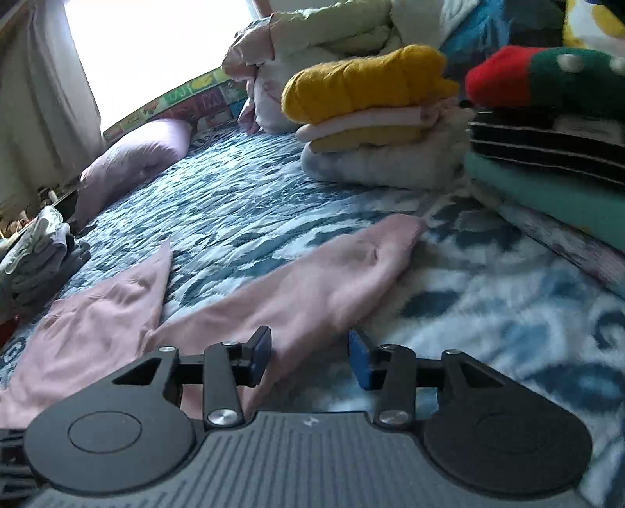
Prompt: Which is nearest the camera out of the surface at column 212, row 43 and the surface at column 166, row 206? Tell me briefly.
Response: The surface at column 166, row 206 is nearer.

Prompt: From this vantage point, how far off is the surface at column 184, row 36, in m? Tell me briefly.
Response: The surface at column 184, row 36 sits about 1.249 m away.

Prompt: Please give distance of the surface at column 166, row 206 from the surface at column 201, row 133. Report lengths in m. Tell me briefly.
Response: Close to 1.218 m.

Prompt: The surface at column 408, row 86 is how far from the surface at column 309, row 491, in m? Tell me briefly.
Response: approx 0.291 m

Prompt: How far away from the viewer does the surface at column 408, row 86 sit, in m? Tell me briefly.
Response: It's about 0.224 m away.

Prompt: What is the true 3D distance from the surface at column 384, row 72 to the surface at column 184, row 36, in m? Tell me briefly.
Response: It's about 1.779 m.

